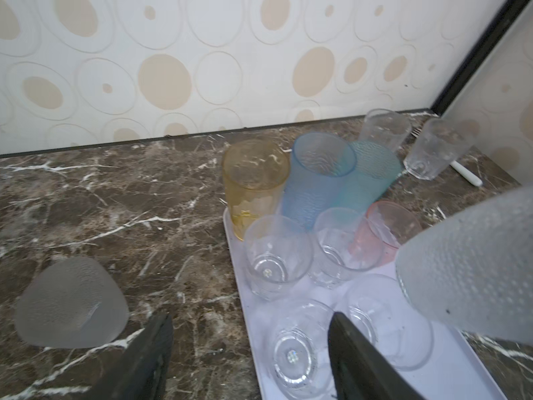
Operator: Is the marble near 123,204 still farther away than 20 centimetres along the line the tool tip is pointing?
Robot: Yes.
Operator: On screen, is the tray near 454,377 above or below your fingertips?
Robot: Below.
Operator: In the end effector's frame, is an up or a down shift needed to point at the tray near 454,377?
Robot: Down.
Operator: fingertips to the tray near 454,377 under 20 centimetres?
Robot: No.
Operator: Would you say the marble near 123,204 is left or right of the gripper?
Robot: Left.
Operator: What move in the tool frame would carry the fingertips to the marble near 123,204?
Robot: Left 21.9 centimetres / down 9.8 centimetres / forward 29.5 centimetres.
